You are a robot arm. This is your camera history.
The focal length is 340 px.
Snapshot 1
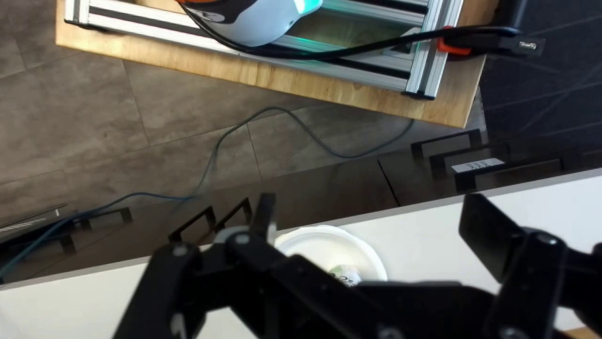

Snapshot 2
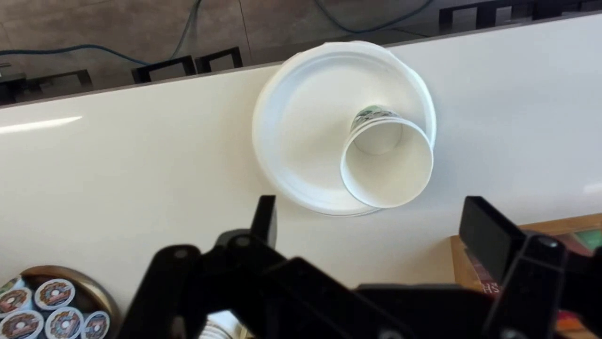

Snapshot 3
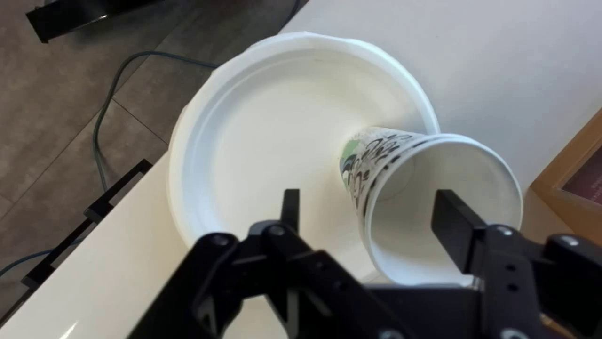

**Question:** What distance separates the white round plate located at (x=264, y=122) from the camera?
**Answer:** Around 27.5 centimeters.

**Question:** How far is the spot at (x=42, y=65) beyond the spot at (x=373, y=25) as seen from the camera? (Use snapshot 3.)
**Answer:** That's about 72.0 centimeters.

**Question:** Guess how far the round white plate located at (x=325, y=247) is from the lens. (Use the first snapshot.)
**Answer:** I'd say 57.8 centimeters.

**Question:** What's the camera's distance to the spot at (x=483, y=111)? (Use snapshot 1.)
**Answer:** It's 124.1 centimeters away.

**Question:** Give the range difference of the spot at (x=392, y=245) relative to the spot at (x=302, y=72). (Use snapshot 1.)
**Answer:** About 9.7 centimeters further away.

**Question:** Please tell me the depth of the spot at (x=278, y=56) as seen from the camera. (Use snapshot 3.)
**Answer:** I'd say 25.3 centimeters.

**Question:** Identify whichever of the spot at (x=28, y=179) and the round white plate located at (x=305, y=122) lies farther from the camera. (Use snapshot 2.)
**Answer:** The spot at (x=28, y=179) is deeper.

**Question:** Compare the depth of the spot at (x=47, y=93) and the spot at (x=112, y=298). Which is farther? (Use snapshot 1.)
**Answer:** The spot at (x=47, y=93) is the more distant one.

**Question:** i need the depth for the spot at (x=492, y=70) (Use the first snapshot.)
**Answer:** Looks like 121.5 centimeters.

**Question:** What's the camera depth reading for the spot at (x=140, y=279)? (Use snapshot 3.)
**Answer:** Estimated at 30.0 centimeters.

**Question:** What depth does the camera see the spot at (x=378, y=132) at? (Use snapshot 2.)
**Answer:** The spot at (x=378, y=132) sits about 42.9 centimeters away.

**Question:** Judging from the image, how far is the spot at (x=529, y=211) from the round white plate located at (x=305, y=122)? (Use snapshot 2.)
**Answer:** Estimated: 32.4 centimeters.

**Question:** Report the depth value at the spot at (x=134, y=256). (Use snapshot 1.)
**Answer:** About 72.5 centimeters from the camera.

